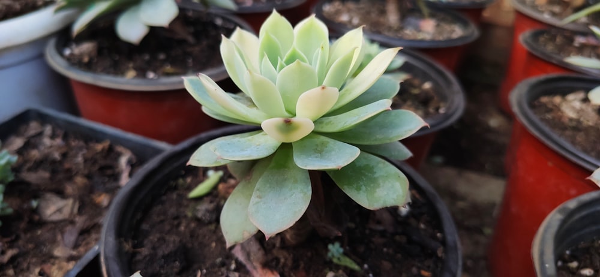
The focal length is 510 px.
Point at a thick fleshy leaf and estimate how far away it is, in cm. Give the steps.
Position in the image: (381, 129)
Endpoints: (327, 136), (422, 119)
Apparent size = sqrt((422 - 327)**2 + (136 - 119)**2) = 97 px
Real size ~ 3.7 cm
Distance from the camera = focal length * real size / apparent size = 510 * 3.7 / 97 = 19.5 cm
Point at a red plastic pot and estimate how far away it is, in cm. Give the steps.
Position in the image: (139, 98)
Endpoints: (49, 63), (220, 123)
Apparent size = sqrt((220 - 49)**2 + (123 - 63)**2) = 181 px
Real size ~ 10.9 cm
Distance from the camera = focal length * real size / apparent size = 510 * 10.9 / 181 = 30.7 cm
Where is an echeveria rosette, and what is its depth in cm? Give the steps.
Position in the image: (303, 124)
Endpoints: (189, 163), (398, 48)
Apparent size = sqrt((398 - 189)**2 + (163 - 48)**2) = 239 px
Real size ~ 8.9 cm
Distance from the camera = focal length * real size / apparent size = 510 * 8.9 / 239 = 19.0 cm
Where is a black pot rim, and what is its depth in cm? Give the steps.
Position in the image: (131, 82)
Endpoints: (50, 66), (253, 32)
Apparent size = sqrt((253 - 50)**2 + (66 - 32)**2) = 206 px
Real size ~ 11.9 cm
Distance from the camera = focal length * real size / apparent size = 510 * 11.9 / 206 = 29.5 cm
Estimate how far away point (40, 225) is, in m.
0.256
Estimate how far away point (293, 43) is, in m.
0.206
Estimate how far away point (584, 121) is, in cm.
29.7
